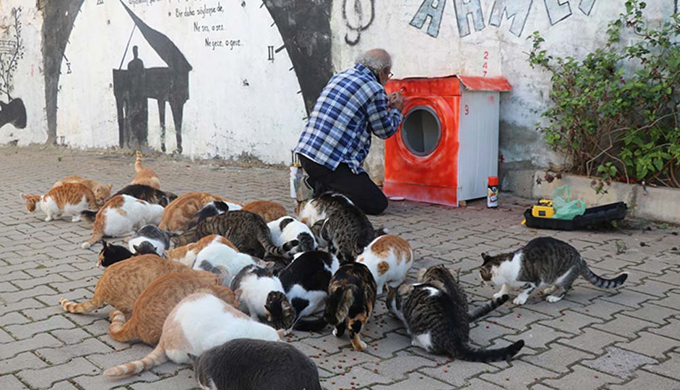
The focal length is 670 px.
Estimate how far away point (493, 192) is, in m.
7.141
